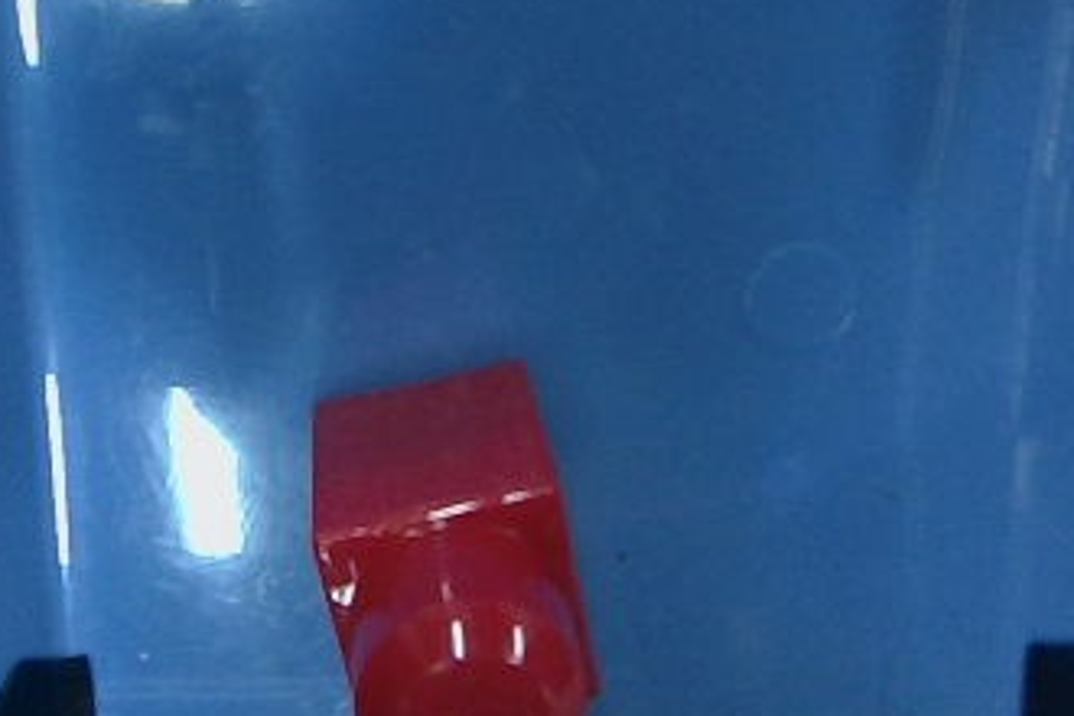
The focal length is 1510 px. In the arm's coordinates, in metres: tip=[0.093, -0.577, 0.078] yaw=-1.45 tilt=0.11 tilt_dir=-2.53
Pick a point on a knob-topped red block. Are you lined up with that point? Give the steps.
Knob-topped red block: pixel (440, 515)
Where the gripper would land: (536, 626)
Error right in the picture ~ -0.010 m
Error up in the picture ~ 0.008 m
Picture right, in the arm's axes = (cos(yaw), sin(yaw)) = (cos(-1.45), sin(-1.45)) = (0.121, -0.993)
Picture up, in the arm's axes = (-sin(yaw), cos(yaw)) = (0.993, 0.121)
Move = error right * picture right + error up * picture up = -0.010 * (0.121, -0.993) + 0.008 * (0.993, 0.121) = (0.007, 0.011) m
Goal = tip + move = (0.093, -0.577) + (0.007, 0.011) = (0.100, -0.566) m
Distance to move = sqrt(0.007**2 + 0.011**2) = 0.013 m
Lined up (within 0.02 m)? 0.013 < 0.02, so yes
